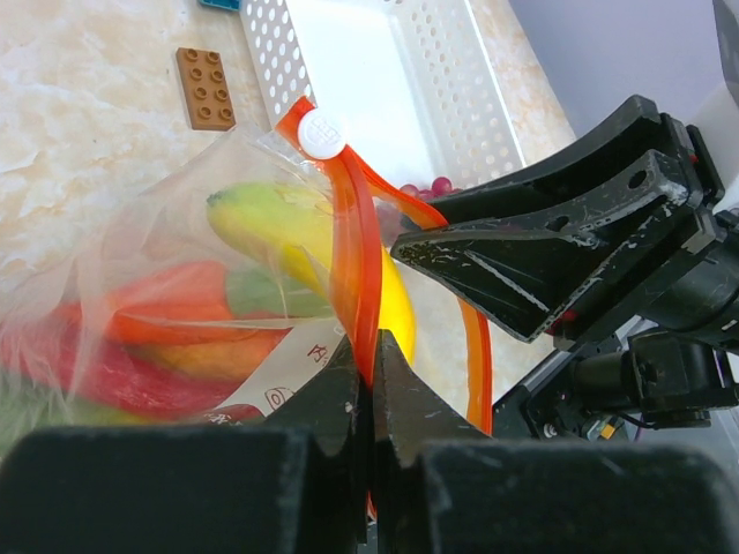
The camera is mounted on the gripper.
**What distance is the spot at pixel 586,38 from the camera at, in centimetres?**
Depth: 69.3 centimetres.

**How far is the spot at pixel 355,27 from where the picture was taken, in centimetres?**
I'd estimate 49.6 centimetres.

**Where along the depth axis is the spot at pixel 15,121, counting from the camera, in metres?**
0.304 metres or so.

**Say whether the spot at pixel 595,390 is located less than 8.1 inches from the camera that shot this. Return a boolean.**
false

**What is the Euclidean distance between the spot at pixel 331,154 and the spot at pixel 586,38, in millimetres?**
688 millimetres or so.

